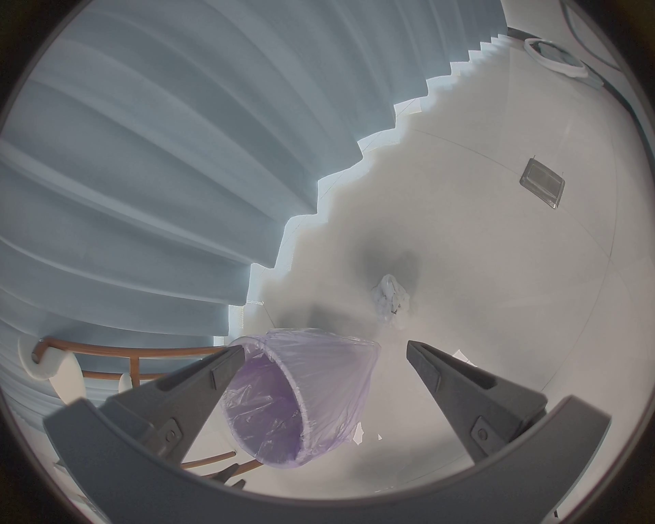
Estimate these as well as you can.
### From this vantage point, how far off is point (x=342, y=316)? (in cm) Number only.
44.0

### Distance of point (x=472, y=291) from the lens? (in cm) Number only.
28.8

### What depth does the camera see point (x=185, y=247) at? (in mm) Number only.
421

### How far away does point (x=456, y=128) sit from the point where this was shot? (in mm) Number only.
370

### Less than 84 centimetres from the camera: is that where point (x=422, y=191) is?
Yes

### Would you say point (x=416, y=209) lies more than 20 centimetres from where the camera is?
Yes

